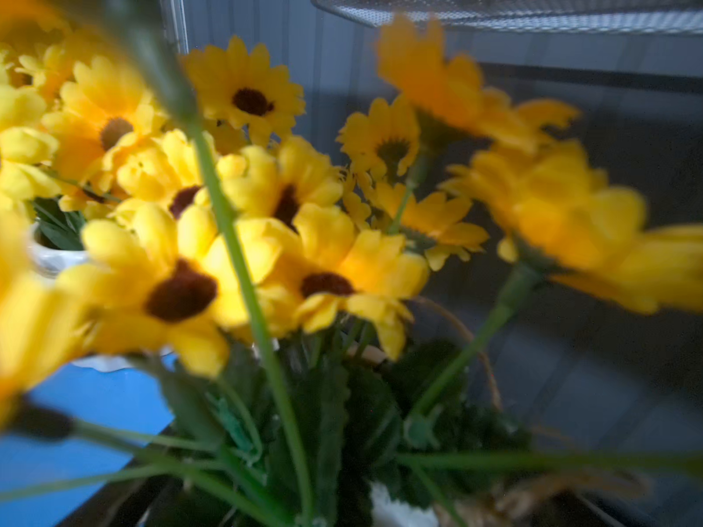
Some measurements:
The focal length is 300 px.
Estimate the distance that separates the surface at 85,96 and the surface at 339,63. A rough figure will do. Write numbers in words.
=> twelve inches
Is the gap between the camera and the surface at 85,96 smaller than 7 inches? Return a boolean.
=> true
Calculate the distance from the surface at 626,430 to the surface at 3,78. A rough figure will do. Write numbers in words.
=> nineteen inches
What distance separates the surface at 634,342 from the camera? A rough figure will do. Write numbers in words.
=> eleven inches
Please determine whether the surface at 613,70 is closer to the camera than the surface at 626,430. Return a boolean.
=> true
What depth would a depth sensor at the camera report for the surface at 3,78? A rough figure will do. Write numbers in words.
=> three inches
What's the range from the camera to the surface at 339,63? A rough figure will do. Write numbers in words.
=> thirteen inches
